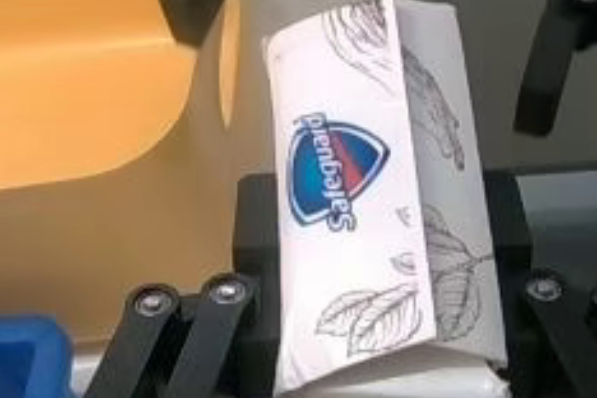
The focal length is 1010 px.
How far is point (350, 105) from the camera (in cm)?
15.7
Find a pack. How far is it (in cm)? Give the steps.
Location: (368, 190)
Opposite edges: (278, 214), (482, 205)
Apparent size = √((482 - 278)² + (214 - 205)²) = 204 px
Actual size ≈ 3.1 cm
Distance from the camera = focal length × actual size / apparent size = 1010 × 3.1 / 204 = 15.3 cm
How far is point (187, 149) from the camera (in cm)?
32.5
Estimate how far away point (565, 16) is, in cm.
20.3
